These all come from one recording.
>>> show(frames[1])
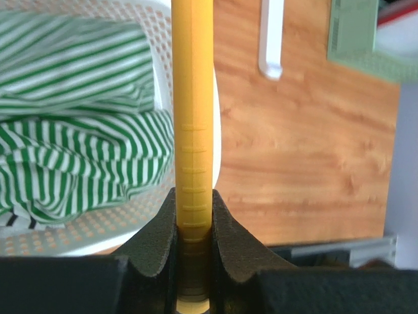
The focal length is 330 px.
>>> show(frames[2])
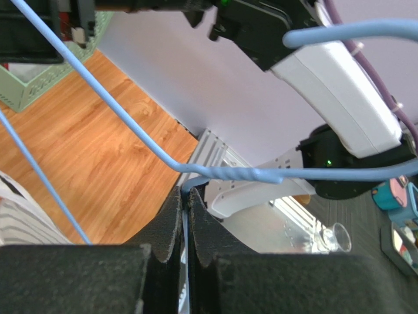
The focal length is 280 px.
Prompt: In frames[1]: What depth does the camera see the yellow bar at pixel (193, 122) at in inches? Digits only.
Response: 3

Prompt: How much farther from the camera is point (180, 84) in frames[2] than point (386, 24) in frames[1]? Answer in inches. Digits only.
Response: 8

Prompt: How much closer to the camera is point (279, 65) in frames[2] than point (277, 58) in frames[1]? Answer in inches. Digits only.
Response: 11

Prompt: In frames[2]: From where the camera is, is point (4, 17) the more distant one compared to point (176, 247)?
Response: Yes

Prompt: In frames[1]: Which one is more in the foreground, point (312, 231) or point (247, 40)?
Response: point (247, 40)

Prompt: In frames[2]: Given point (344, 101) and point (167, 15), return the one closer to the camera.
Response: point (344, 101)

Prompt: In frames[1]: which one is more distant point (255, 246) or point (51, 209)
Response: point (51, 209)

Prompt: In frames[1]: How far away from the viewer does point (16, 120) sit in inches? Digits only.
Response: 9

